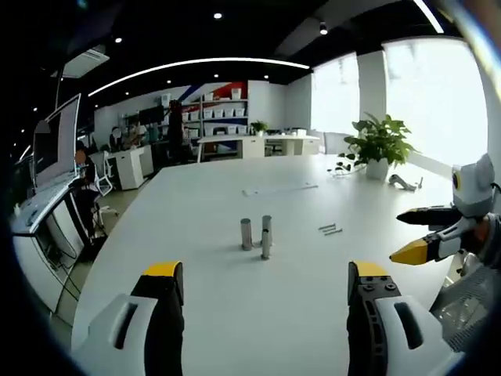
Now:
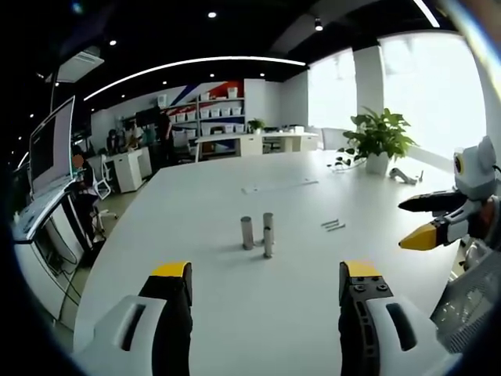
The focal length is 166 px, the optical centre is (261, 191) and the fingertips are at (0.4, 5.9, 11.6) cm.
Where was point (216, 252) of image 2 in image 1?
[215, 252]
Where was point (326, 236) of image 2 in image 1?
[323, 239]
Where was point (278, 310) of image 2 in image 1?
[274, 309]
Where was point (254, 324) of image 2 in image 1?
[250, 322]
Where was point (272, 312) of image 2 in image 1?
[268, 311]
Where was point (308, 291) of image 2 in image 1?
[303, 292]
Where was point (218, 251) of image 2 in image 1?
[217, 251]
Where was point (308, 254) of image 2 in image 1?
[305, 257]
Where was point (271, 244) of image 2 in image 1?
[269, 246]
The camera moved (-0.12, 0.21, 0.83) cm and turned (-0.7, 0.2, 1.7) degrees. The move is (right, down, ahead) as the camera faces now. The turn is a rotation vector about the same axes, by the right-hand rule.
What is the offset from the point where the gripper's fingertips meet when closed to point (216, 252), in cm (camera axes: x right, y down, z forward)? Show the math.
In image 1: (215, 252)
Lens distortion: small
Corrected for the turn = (215, 252) rotated by (0.7, -0.2, -1.7) degrees = (216, 251)
Parallax in y = 251 − 252 = -1 px, too small to triangulate
Depth by eye ≈ 29.8 cm
Right of the camera ≈ -8.8 cm
Down from the camera ≈ 11.8 cm
Offset = (right, down, depth) − fingertips = (-8.8, 11.8, 29.8) − (0.4, 5.9, 11.6) = (-9.2, 5.9, 18.2) cm
Is that point where the fingertips would close? no
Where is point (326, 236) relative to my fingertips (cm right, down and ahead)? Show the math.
In image 1: (323, 239)
Lens distortion: small
Corrected for the turn = (323, 239) rotated by (0.7, -0.2, -1.7) degrees = (323, 235)
Parallax in x = 323 − 326 = -3 px, too small to triangulate
Depth by eye ≈ 33.2 cm
Right of the camera ≈ 13.9 cm
Down from the camera ≈ 9.6 cm
Offset = (right, down, depth) − fingertips = (13.9, 9.6, 33.2) − (0.4, 5.9, 11.6) = (13.5, 3.7, 21.6) cm
Is that point where the fingertips would close? no
